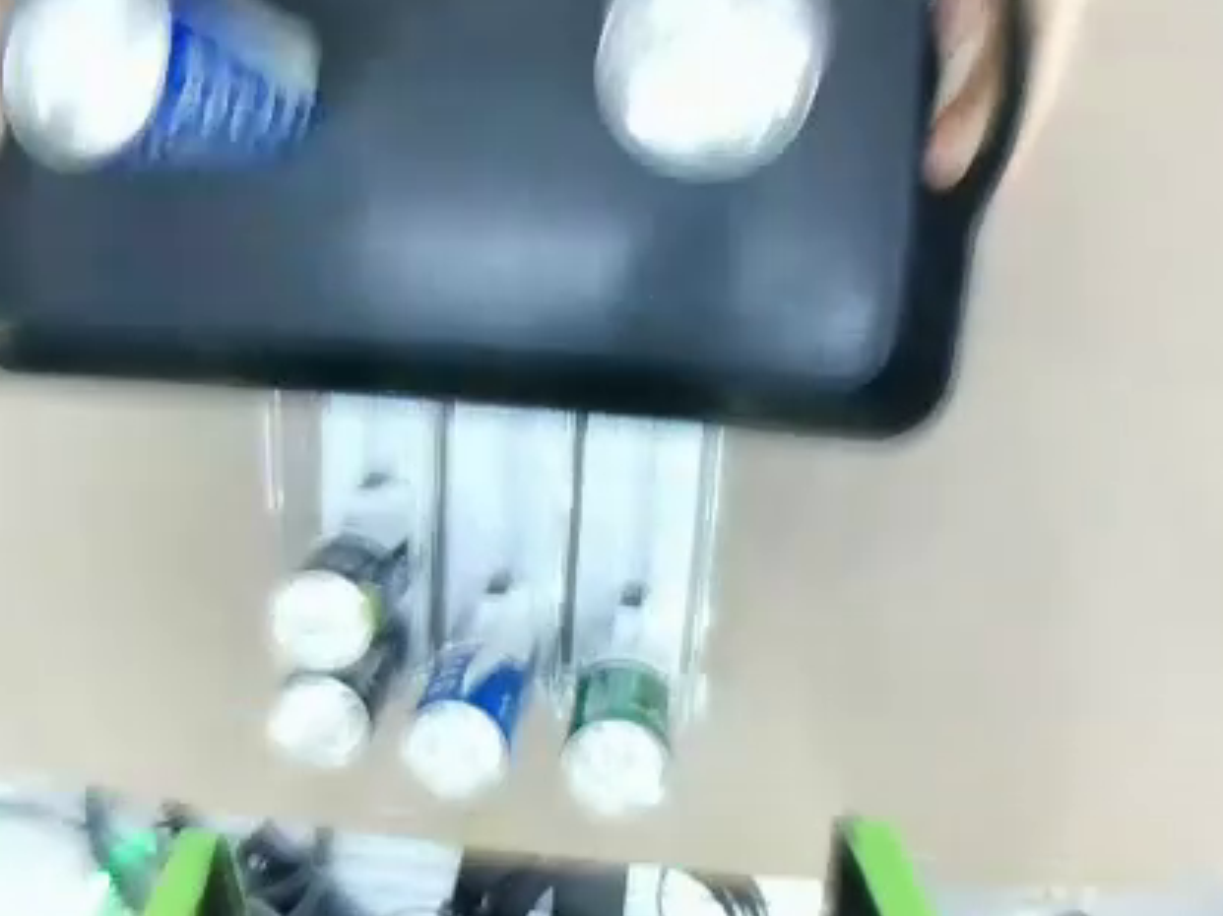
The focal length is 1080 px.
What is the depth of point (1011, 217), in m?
0.538
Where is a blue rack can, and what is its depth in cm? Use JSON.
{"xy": [471, 707], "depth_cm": 49.6}
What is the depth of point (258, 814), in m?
0.692
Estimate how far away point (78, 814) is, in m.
0.864
